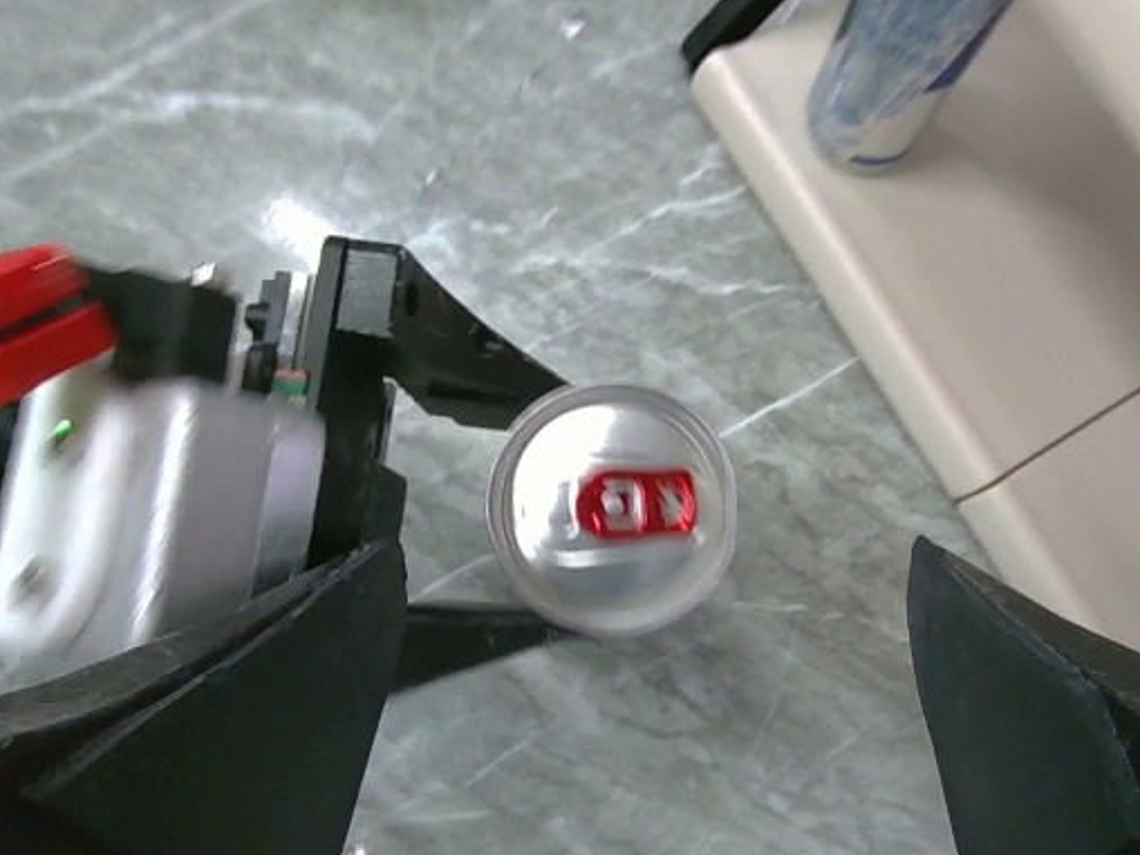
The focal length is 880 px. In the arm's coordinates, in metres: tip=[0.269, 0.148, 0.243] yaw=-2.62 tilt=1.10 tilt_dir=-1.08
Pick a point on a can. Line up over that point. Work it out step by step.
Can: at (612, 480)
Where the gripper would land: (647, 579)
Offset right in the picture ≈ -0.007 m
Offset up in the picture ≈ 0.020 m
Picture right, in the arm's axes = (cos(yaw), sin(yaw)) = (cos(-2.62), sin(-2.62)) = (-0.867, -0.498)
Picture up, in the arm's axes = (-sin(yaw), cos(yaw)) = (0.498, -0.867)
Move = offset right * picture right + offset up * picture up = -0.007 * (-0.867, -0.498) + 0.020 * (0.498, -0.867) = (0.016, -0.014) m
New position = tip + move = (0.269, 0.148) + (0.016, -0.014) = (0.285, 0.134) m
Length of the move = sqrt(0.016^2 + (-0.014)^2) = 0.021 m
Lined up before moving (within 0.02 m)? 0.021 >= 0.02, so no
